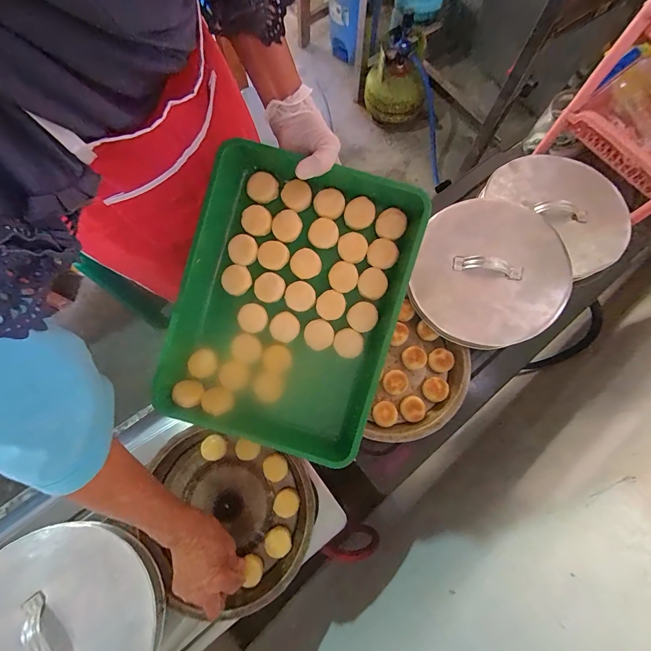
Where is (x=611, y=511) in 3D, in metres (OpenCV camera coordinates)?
(0.347, 0.225, 0.390)

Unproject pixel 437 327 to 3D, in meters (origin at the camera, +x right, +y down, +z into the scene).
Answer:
(0.184, 0.003, 0.527)

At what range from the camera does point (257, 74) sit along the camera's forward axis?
383 millimetres

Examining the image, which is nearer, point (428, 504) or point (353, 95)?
point (428, 504)

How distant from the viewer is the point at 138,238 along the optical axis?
47.2 centimetres

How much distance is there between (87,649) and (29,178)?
54.6 cm

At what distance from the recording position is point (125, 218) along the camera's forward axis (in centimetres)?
43.9

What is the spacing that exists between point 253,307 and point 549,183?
2.008ft

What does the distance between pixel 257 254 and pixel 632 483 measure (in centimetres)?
54.8

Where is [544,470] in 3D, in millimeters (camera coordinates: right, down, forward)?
(372, 246, 545)

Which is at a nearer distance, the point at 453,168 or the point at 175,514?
the point at 175,514

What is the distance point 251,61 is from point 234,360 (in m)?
0.366

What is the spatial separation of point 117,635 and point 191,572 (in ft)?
0.427

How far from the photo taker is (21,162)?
8.06 inches

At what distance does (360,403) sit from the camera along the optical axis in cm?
41.6

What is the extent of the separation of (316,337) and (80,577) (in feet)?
1.468

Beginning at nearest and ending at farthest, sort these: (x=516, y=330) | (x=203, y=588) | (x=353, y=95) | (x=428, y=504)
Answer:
1. (x=203, y=588)
2. (x=516, y=330)
3. (x=428, y=504)
4. (x=353, y=95)

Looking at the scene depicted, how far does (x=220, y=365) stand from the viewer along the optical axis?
1.436 ft

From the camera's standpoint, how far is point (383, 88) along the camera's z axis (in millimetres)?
1266

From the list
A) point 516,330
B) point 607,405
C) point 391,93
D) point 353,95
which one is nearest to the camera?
point 516,330

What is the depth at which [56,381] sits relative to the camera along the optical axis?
269 mm

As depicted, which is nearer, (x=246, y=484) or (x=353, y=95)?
(x=246, y=484)

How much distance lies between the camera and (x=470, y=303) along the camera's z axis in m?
0.528
